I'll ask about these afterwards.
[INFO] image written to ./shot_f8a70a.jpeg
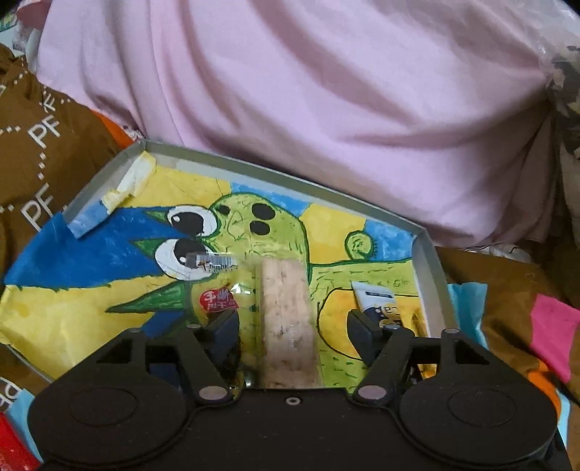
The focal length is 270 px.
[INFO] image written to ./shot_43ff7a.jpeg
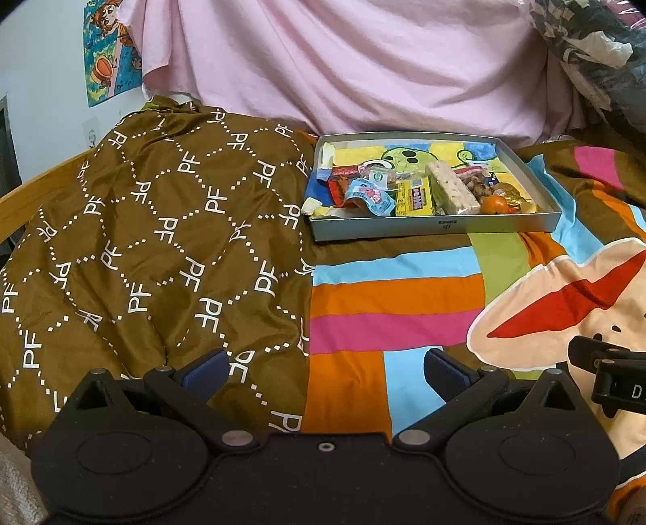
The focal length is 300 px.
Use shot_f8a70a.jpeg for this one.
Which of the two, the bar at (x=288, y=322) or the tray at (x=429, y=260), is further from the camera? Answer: tray
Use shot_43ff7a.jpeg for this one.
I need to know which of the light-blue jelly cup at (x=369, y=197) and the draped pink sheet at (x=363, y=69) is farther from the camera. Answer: draped pink sheet
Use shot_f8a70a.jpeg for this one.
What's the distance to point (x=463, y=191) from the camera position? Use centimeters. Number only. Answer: 30.1
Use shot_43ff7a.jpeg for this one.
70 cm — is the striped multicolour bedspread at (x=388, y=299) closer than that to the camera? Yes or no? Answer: Yes.
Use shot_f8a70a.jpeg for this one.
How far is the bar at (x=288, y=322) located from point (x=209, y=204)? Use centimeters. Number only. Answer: 14.8
